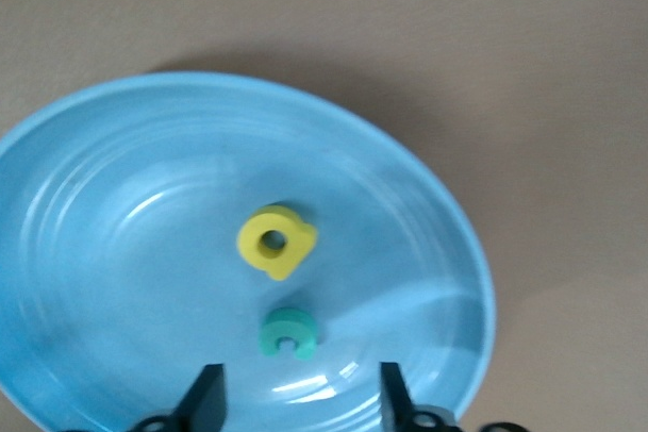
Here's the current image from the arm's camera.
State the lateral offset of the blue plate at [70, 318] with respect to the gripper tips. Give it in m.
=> 0.097 metres to the left.
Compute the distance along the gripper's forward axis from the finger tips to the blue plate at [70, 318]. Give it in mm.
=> 7 millimetres.
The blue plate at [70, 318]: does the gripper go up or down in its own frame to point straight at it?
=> Up.
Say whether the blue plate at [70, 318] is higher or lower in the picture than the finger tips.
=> Higher.
